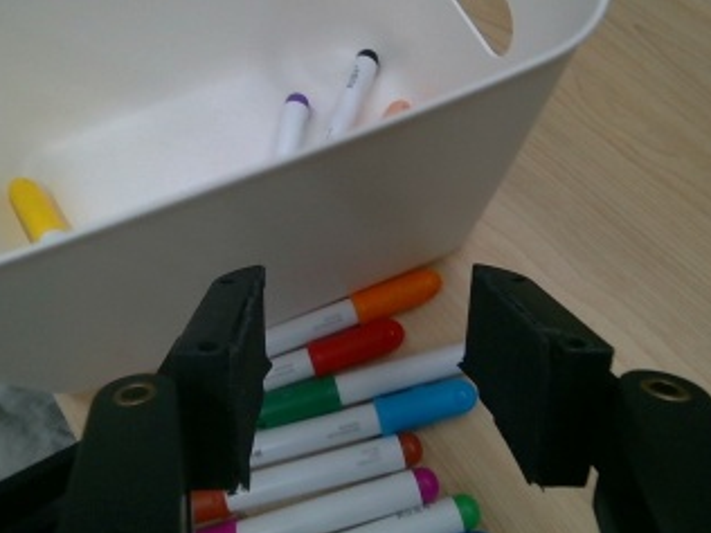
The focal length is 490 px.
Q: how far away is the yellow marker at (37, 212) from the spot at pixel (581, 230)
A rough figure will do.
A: 30cm.
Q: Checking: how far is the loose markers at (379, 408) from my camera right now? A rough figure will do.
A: 22cm.
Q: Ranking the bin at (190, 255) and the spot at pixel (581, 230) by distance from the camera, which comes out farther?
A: The spot at pixel (581, 230).
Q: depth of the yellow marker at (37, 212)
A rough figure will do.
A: 25cm.
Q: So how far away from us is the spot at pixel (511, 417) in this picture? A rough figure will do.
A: 8cm.
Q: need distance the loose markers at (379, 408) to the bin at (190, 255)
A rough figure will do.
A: 12cm.
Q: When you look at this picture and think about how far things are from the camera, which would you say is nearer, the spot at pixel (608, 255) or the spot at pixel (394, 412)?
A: The spot at pixel (394, 412).
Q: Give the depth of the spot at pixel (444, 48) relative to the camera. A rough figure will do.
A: 24cm.
